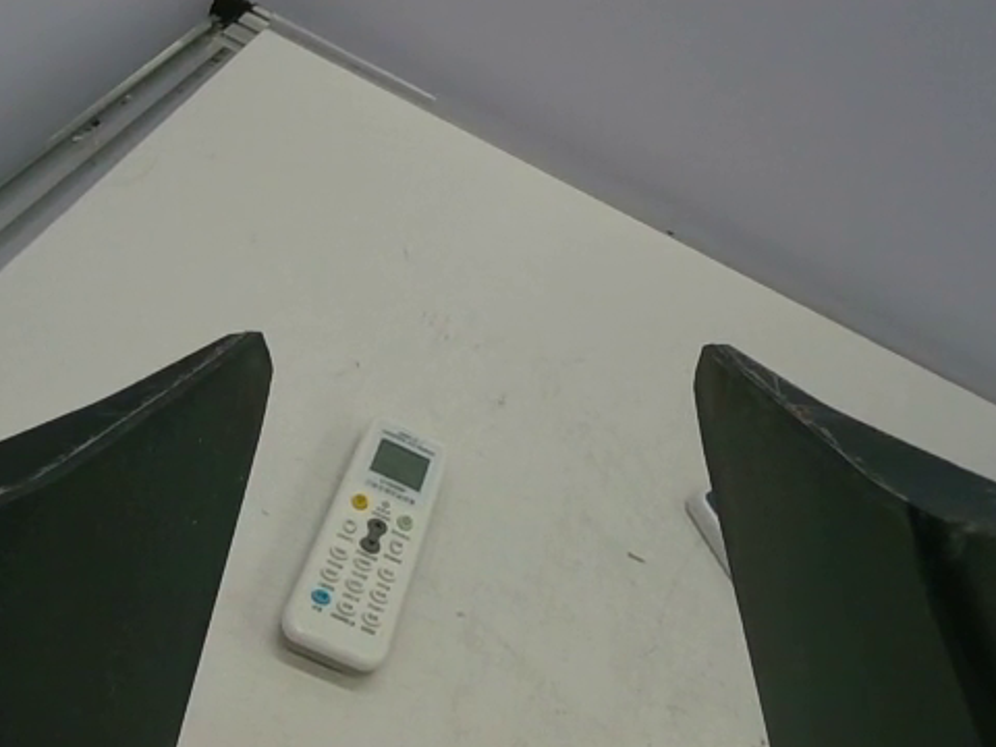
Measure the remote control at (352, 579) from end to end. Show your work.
Actual size ≈ 12.5 cm
Opposite edges: (325, 663), (403, 429)
Apparent size = sqrt((403 - 325)^2 + (663 - 429)^2) = 247 px
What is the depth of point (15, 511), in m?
0.077
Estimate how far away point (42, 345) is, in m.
0.411
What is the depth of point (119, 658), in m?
0.097
